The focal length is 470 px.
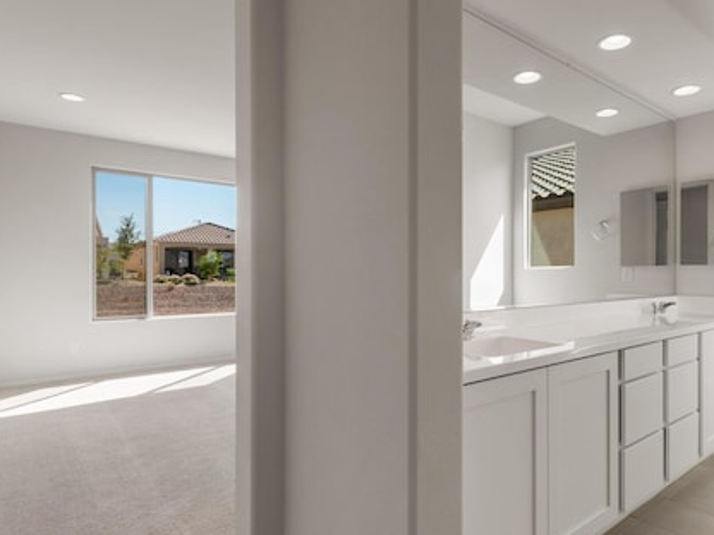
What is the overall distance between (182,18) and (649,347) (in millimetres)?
3241

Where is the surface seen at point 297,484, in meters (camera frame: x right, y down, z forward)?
(-0.18, 0.70, 1.55)

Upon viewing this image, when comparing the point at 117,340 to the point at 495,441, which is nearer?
the point at 495,441

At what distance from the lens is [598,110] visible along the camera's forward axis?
9.38ft

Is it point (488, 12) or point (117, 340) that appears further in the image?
point (117, 340)

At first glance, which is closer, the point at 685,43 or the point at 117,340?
the point at 685,43

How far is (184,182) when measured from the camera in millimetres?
6483

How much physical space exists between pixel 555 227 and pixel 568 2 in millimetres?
1193

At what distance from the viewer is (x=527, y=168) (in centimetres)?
266

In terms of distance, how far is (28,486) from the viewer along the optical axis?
288 cm

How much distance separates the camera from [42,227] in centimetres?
562

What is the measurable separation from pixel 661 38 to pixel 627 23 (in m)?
0.30

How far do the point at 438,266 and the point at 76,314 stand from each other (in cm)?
571

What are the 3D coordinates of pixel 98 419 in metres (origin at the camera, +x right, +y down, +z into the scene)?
(-2.00, 1.22, 4.10)

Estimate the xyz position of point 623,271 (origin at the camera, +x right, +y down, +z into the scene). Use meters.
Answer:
(1.89, 0.03, 3.06)

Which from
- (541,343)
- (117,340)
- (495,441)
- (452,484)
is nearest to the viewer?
(452,484)

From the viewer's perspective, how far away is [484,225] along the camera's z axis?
2.44 metres

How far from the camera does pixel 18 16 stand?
3.23 meters

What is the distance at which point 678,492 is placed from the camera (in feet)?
7.49

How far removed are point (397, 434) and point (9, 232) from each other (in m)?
5.70

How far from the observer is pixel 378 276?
3.89 ft

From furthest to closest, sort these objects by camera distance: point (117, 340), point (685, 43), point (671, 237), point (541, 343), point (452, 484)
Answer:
point (117, 340) → point (671, 237) → point (685, 43) → point (541, 343) → point (452, 484)

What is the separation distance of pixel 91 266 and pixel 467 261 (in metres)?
4.99
